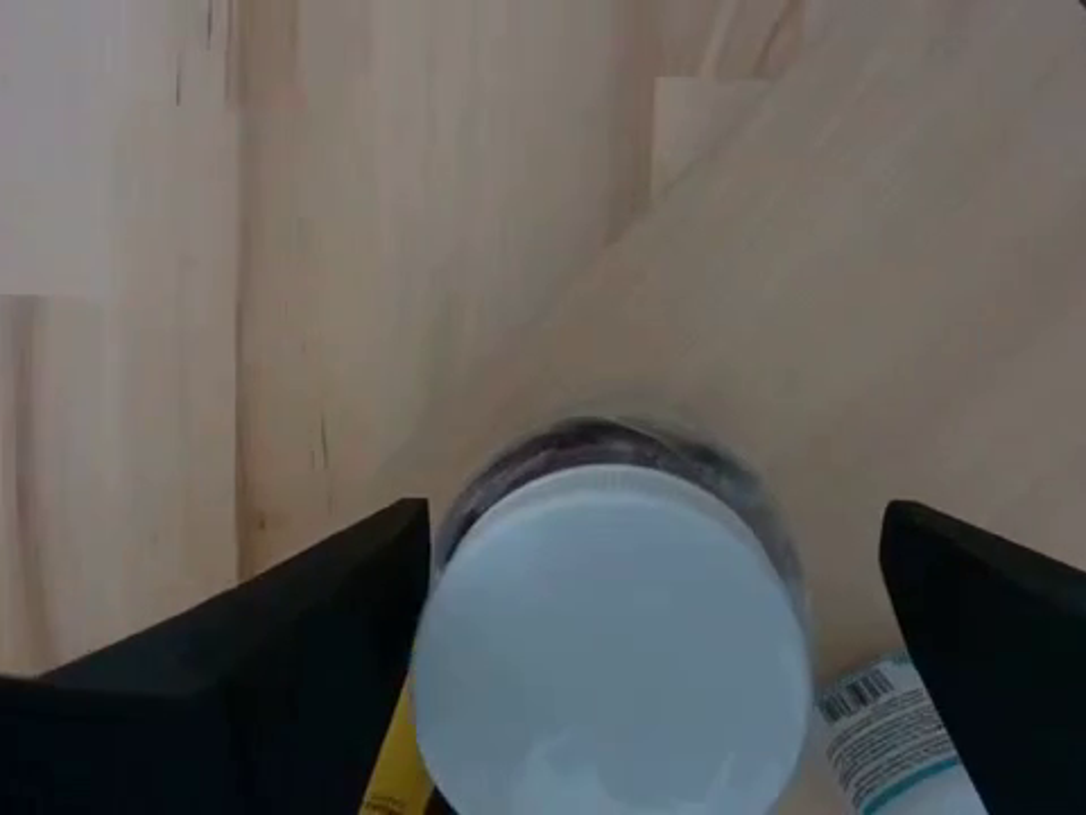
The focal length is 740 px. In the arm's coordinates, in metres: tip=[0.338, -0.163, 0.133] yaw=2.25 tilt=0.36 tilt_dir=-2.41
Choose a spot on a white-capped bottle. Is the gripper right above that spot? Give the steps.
White-capped bottle: at (609, 646)
Spot straight below the gripper: (669, 541)
Offset right in the picture ~ -0.008 m
Offset up in the picture ~ -0.009 m
Picture right, in the arm's axes = (cos(yaw), sin(yaw)) = (cos(2.25), sin(2.25)) = (-0.628, 0.778)
Picture up, in the arm's axes = (-sin(yaw), cos(yaw)) = (-0.778, -0.628)
Move = offset right * picture right + offset up * picture up = -0.008 * (-0.628, 0.778) + (-0.009) * (-0.778, -0.628) = (0.012, -0.001) m
Target = tip + move = (0.338, -0.163) + (0.012, -0.001) = (0.350, -0.164) m
Distance to move = sqrt(0.012**2 + (-0.001)**2) = 0.012 m
Lined up (within 0.02 m)? 0.012 < 0.02, so yes
